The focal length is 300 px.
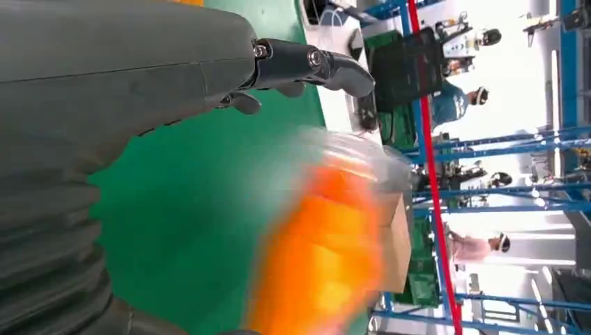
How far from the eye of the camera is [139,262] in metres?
0.268

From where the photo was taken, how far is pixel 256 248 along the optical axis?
0.426 metres

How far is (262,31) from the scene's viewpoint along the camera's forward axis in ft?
1.672

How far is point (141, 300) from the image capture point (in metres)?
0.265

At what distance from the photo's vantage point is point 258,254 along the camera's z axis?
431 millimetres

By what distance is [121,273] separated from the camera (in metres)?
0.253

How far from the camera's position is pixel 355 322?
2.492ft
